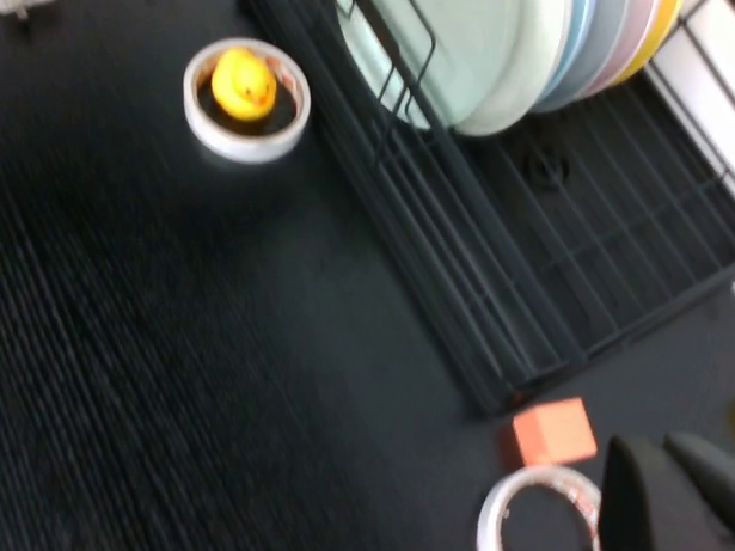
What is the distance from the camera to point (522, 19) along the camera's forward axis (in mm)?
483

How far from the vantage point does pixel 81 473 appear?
1.447 ft

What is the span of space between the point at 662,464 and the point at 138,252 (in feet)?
1.48

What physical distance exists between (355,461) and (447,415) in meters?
0.08

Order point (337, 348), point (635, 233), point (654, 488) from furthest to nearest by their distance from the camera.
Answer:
point (635, 233) > point (337, 348) > point (654, 488)

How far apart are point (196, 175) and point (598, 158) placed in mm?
337

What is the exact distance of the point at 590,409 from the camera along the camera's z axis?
54.9cm

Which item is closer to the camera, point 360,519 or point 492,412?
point 360,519

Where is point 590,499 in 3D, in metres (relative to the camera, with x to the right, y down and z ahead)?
(0.155, 0.155, 0.502)

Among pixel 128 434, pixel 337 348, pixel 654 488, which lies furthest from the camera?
pixel 337 348

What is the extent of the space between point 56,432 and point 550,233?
38.9 cm

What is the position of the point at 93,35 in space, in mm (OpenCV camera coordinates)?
(-205, -180, 554)

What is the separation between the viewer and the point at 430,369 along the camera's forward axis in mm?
525

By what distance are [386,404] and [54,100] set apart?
321mm

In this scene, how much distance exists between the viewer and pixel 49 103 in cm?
52.6

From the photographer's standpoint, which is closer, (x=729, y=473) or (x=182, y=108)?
(x=729, y=473)

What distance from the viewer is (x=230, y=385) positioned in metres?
0.48

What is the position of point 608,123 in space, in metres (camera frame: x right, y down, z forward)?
(0.212, -0.133, 0.644)

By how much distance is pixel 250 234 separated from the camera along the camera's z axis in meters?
0.53

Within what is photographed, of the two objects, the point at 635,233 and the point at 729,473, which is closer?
the point at 729,473

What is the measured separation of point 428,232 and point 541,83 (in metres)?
0.14

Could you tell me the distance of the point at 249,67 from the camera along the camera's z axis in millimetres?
546

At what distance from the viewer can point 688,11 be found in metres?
0.63
